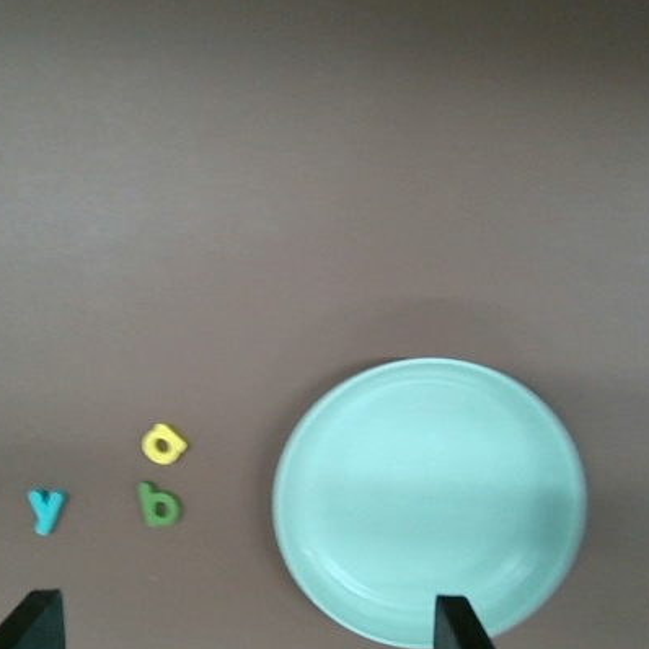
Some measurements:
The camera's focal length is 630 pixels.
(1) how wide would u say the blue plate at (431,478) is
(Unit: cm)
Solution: Approx. 20.1 cm
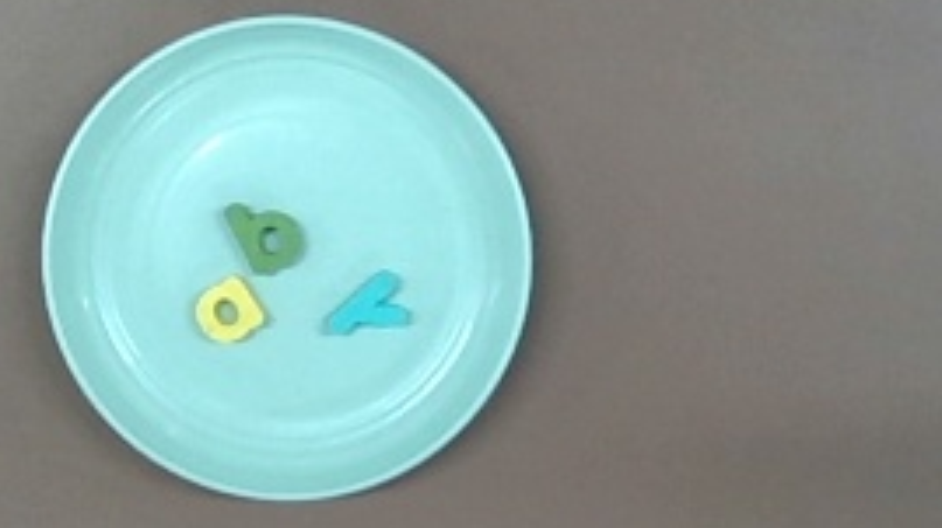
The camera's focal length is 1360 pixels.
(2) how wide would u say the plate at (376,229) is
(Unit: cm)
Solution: Approx. 19.9 cm
